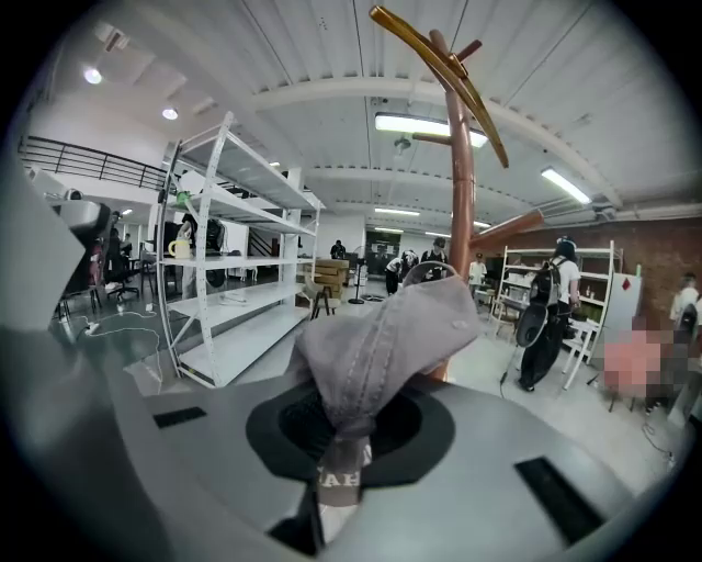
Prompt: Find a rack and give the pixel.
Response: (459, 187)

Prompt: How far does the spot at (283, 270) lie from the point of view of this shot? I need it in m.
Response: Roughly 2.72 m.

